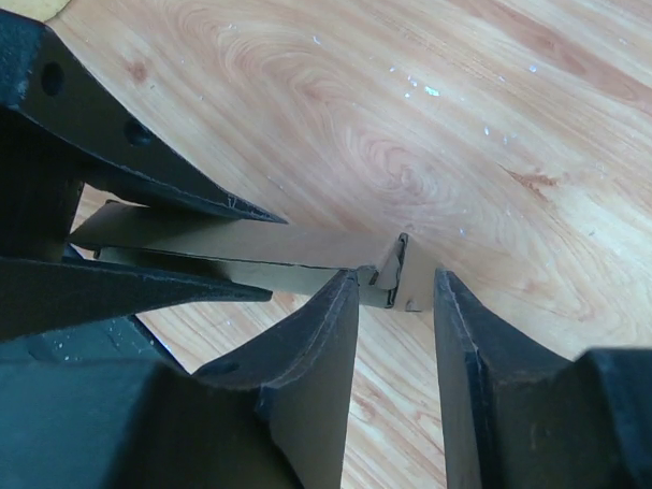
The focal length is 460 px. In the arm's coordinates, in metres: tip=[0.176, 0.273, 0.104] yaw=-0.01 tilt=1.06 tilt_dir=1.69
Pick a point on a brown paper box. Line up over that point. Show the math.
Brown paper box: pixel (274, 257)
Going straight down, the gripper lands at: (379, 284)
Error right in the image ≈ -0.036 m
Error up in the image ≈ 0.010 m
Image right, in the arm's axes = (cos(yaw), sin(yaw)) = (cos(-0.01), sin(-0.01)) = (1.000, -0.010)
Image up, in the arm's axes = (-sin(yaw), cos(yaw)) = (0.010, 1.000)
Move = error right × image right + error up × image up = -0.036 × (1.000, -0.010) + 0.010 × (0.010, 1.000) = (-0.036, 0.010) m
New position = tip + move = (0.176, 0.273) + (-0.036, 0.010) = (0.140, 0.283) m
Length of the move = √((-0.036)² + 0.010²) = 0.037 m
Lined up before the move (within 0.02 m)? 0.037 ≥ 0.02, so no
